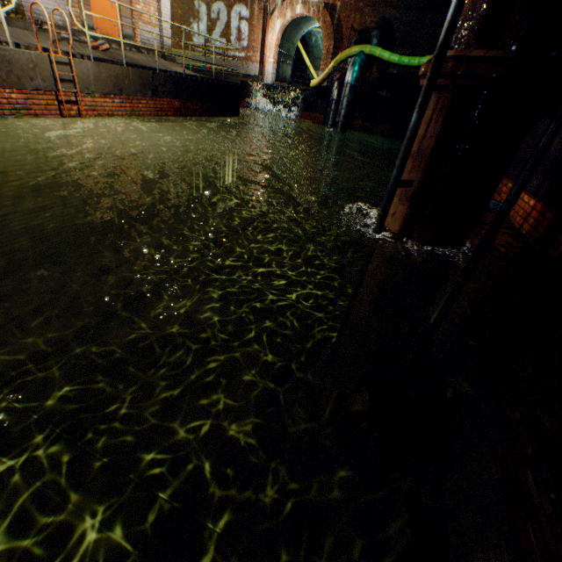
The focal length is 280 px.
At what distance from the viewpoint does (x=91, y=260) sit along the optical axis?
26.3 feet

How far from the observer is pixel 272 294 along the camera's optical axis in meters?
8.84

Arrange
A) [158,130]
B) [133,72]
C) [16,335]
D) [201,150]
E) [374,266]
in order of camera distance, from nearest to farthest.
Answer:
[374,266] < [16,335] < [133,72] < [158,130] < [201,150]

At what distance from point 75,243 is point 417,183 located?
8.69 meters

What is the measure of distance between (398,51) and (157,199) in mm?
15563

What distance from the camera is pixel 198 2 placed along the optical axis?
18031mm

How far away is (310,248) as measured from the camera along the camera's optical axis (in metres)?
11.9

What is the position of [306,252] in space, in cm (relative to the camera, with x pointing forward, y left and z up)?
(1173, -108, 119)

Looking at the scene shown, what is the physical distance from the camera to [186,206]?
11.8 metres

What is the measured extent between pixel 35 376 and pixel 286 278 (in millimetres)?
6969

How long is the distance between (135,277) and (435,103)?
8.13 m

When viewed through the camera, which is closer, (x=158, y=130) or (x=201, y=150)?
(x=158, y=130)

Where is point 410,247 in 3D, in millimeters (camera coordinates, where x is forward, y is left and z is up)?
(3312, -1527, 399)

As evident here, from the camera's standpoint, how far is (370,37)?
15.7 metres

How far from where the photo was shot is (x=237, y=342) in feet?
23.5

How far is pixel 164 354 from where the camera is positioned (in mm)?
6547

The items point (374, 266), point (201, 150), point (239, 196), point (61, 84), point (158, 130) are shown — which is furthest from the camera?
point (239, 196)

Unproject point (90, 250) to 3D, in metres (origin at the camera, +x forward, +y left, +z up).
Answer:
(8.16, 5.52, 0.88)

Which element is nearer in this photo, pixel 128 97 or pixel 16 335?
pixel 16 335

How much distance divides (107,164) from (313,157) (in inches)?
499

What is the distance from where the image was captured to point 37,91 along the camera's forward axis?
242 inches

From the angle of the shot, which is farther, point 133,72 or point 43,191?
point 133,72

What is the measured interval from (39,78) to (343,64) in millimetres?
15132
